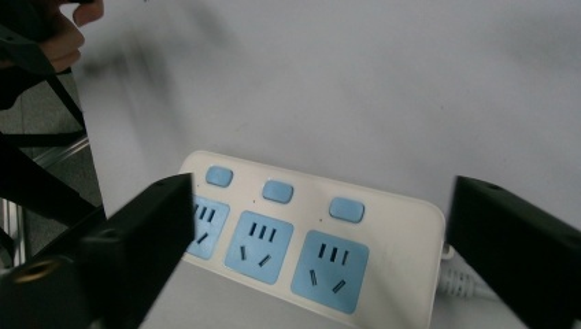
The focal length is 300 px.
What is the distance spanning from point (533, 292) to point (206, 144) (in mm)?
223

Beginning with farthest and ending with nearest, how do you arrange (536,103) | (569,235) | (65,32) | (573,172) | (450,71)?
(65,32) > (450,71) > (536,103) > (573,172) > (569,235)

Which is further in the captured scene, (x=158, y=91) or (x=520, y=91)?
(x=158, y=91)

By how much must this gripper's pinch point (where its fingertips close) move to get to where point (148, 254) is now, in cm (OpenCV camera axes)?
(-4.1, 1.4, -4.5)

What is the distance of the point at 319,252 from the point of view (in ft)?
0.521

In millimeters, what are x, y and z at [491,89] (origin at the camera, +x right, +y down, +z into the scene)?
(137, -51, 201)

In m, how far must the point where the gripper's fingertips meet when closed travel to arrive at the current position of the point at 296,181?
0.067

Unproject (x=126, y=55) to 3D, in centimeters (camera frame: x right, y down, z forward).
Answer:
(-17.9, -12.0, 32.5)

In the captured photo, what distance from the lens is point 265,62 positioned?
0.266 m

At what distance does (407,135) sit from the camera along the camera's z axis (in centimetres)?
20.4

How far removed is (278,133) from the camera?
23.2 cm

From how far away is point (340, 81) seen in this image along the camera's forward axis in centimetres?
23.7

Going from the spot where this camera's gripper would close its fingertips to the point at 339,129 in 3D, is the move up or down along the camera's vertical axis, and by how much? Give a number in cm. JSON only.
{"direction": "up", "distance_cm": 3.2}

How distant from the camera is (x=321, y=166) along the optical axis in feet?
0.693

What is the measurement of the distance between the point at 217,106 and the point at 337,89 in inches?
4.12

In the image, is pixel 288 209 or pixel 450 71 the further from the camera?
pixel 450 71

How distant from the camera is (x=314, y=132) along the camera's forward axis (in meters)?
0.224

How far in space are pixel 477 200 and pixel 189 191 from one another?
8.3 cm

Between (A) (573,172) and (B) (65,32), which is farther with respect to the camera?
(B) (65,32)

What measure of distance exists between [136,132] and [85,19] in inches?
4.14

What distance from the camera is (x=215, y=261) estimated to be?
17.1 centimetres

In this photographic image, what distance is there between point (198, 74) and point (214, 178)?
0.448 feet

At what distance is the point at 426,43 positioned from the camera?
230mm

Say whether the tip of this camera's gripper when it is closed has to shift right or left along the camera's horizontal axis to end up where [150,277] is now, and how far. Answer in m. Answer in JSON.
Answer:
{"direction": "left", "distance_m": 0.041}

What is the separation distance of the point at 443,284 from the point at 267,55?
22.2cm

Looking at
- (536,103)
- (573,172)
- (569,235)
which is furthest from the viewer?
(536,103)

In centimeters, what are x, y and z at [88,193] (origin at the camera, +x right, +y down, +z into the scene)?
(-78.7, 11.6, 115.6)
